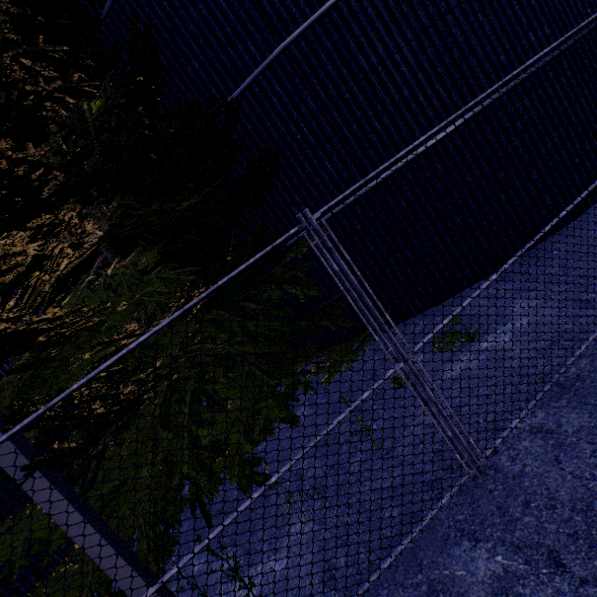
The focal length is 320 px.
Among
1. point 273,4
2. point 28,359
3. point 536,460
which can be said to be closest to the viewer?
point 536,460

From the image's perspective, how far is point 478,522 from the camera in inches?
115

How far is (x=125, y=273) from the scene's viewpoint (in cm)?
520

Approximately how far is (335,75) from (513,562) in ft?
23.9

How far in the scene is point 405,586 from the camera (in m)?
2.84

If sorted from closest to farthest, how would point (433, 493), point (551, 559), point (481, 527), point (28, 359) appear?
1. point (551, 559)
2. point (481, 527)
3. point (433, 493)
4. point (28, 359)

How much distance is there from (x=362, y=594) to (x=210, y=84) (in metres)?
8.33

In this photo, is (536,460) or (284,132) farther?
(284,132)

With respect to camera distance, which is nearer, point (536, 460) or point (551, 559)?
point (551, 559)

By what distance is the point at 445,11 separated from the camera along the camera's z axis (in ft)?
18.8

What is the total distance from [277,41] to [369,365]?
6.56 metres

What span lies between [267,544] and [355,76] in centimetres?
779

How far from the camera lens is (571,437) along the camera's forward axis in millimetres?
3050

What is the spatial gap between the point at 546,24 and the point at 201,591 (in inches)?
427

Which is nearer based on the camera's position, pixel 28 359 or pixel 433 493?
pixel 433 493

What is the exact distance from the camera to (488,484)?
3.15 m

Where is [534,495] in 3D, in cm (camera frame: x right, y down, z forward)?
(206, 172, 283)

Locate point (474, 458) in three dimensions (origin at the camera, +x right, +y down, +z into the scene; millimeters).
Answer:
(1763, 1603, 3237)

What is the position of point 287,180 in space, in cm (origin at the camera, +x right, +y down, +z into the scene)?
(-24, -256, 676)

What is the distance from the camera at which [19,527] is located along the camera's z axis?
15.7ft

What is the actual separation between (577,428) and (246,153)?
6905mm

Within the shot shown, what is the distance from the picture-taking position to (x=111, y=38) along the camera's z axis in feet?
22.1

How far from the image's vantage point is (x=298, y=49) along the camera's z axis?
5919mm
